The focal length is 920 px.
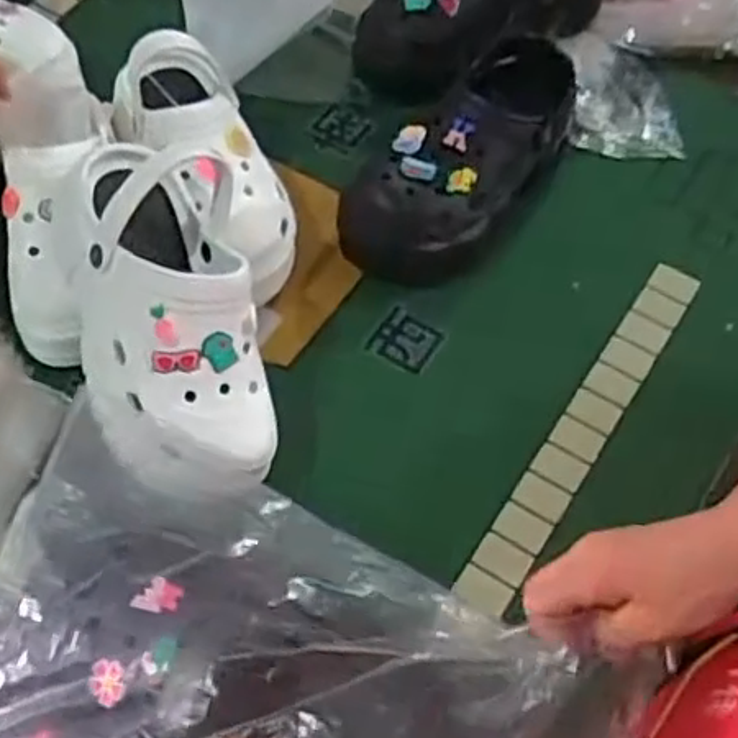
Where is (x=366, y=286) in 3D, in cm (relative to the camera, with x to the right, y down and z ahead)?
(-0.5, -6.9, 82.2)

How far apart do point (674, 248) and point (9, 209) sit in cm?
59.9

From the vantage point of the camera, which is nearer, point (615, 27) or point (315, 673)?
point (315, 673)

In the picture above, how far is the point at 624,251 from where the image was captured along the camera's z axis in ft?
2.910

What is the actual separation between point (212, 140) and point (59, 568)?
41.1 centimetres

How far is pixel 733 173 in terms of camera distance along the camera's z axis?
0.973 metres

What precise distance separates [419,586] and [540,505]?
24.5 centimetres

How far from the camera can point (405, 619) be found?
47.4 cm

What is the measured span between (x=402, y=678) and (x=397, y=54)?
0.667 meters

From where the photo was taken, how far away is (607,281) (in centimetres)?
87.2

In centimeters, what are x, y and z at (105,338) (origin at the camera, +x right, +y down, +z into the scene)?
(-18.1, -2.0, 61.6)

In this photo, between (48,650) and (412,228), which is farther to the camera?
(412,228)

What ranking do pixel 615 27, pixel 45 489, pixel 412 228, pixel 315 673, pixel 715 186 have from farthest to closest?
pixel 615 27, pixel 715 186, pixel 412 228, pixel 45 489, pixel 315 673

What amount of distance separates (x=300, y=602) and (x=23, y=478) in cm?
30.8

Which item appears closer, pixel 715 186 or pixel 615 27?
pixel 715 186

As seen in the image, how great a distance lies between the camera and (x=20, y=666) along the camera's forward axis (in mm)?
463

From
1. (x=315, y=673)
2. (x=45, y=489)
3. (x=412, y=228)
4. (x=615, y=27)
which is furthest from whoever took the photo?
(x=615, y=27)

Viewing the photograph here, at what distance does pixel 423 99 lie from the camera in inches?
36.80

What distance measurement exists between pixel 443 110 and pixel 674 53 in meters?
0.345

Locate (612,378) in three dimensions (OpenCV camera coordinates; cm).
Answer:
(19.9, 1.1, 79.7)

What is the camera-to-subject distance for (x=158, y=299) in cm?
60.4

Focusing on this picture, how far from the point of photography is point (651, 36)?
104.8 centimetres

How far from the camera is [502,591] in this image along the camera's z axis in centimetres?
67.3
